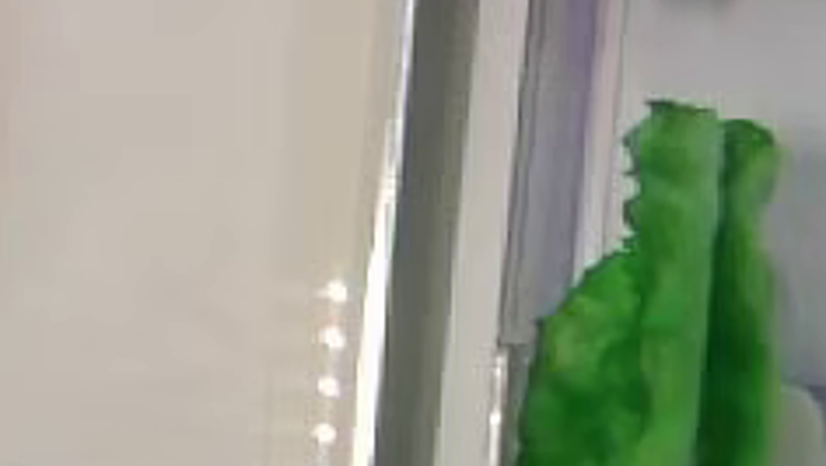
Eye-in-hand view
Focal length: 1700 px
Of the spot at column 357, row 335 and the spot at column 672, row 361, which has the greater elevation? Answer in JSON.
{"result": "spot at column 672, row 361"}

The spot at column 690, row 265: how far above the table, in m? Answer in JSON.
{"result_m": 0.111}

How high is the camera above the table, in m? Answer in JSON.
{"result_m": 0.304}

